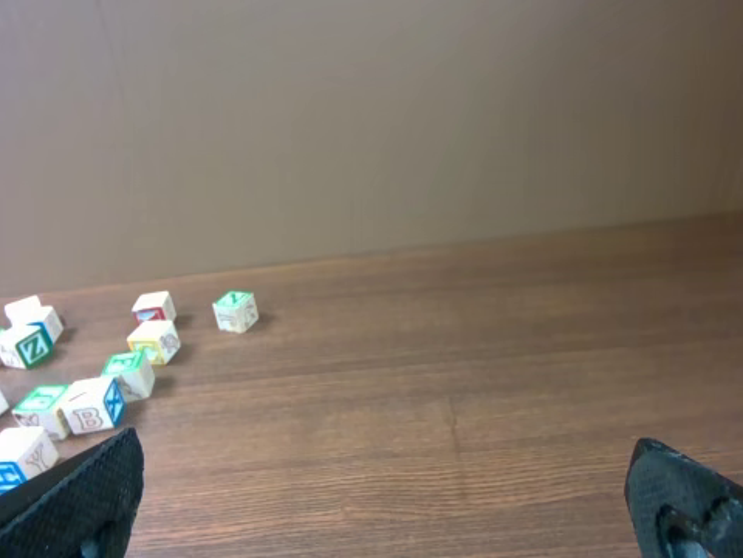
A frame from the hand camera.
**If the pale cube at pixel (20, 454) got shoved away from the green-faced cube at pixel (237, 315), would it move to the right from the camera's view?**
no

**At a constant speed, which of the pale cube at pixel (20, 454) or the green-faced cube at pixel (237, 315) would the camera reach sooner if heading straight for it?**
the pale cube

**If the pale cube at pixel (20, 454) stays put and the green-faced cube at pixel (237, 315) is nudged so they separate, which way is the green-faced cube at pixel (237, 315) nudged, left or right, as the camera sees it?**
right

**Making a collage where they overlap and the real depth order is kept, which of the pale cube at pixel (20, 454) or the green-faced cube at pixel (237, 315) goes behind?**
the green-faced cube

